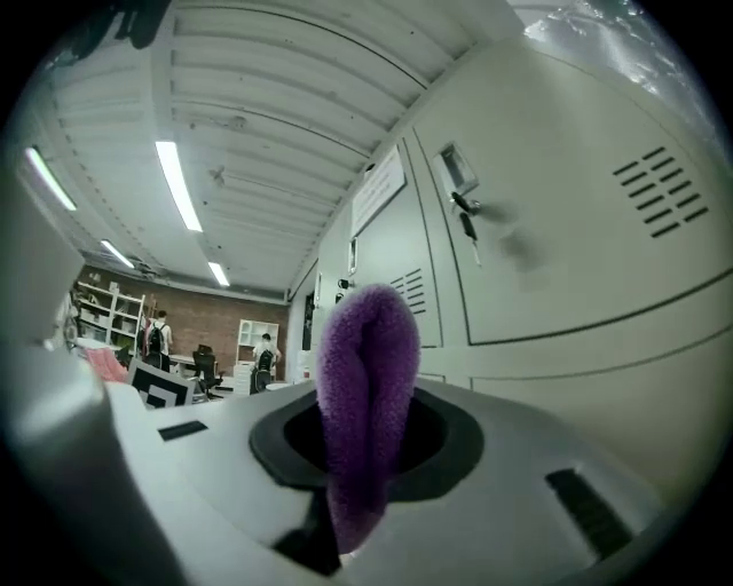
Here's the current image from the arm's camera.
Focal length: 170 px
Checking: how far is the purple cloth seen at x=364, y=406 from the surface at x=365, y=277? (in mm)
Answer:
293 mm.
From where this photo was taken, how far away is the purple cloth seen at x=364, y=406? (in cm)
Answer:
6.7 cm.
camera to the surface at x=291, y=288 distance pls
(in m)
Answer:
4.319 m.
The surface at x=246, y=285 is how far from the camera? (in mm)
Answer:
4171 mm.
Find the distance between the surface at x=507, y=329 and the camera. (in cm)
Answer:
12.3 cm.
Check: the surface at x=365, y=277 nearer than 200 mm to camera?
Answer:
Nope.
